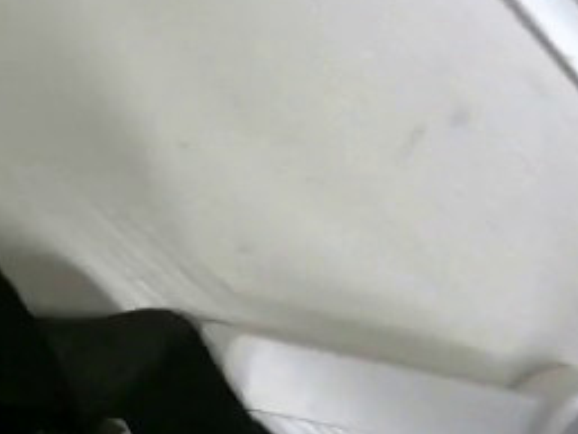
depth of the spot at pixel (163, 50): 33 cm.
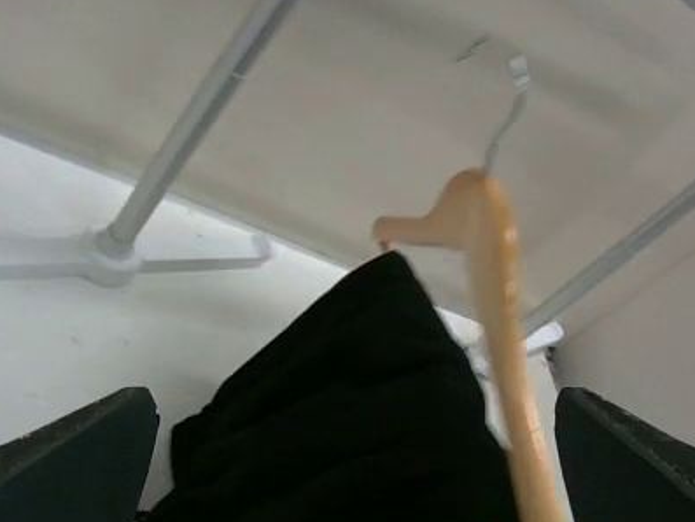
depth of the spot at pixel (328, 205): 82 cm.
